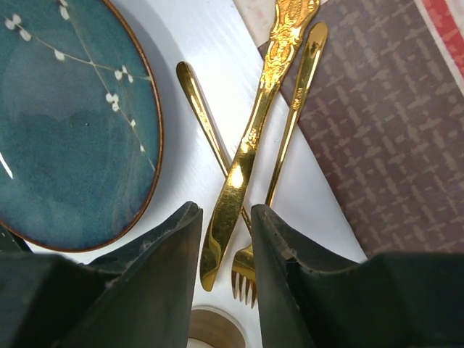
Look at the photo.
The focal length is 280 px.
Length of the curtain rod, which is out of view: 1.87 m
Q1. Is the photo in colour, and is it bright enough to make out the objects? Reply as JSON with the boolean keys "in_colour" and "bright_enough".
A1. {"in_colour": true, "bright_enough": true}

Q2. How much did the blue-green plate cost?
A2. The photo can't show what the plate cost, so I can't tell.

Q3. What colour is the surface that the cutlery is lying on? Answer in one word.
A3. White

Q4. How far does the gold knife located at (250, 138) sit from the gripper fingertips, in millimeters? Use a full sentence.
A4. Right now, the gold knife located at (250, 138) is 62 mm from the gripper tips.

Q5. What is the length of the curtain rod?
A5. The curtain rod is 1.87 m long.

